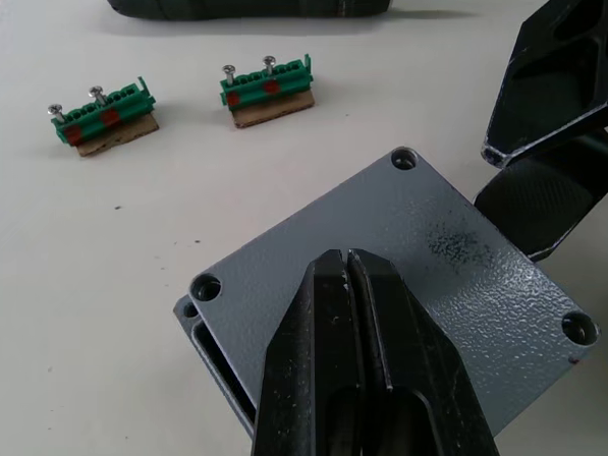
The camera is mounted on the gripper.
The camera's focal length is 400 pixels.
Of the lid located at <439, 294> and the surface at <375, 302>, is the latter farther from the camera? No.
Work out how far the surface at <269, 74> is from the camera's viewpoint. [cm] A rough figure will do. About 20 cm.
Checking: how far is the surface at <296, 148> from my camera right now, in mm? Somewhere near 201 mm.
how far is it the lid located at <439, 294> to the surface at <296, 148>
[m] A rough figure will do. Approximately 0.12 m.
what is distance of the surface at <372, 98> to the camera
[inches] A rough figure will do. I'd estimate 8 in.
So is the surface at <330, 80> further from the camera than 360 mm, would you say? No.
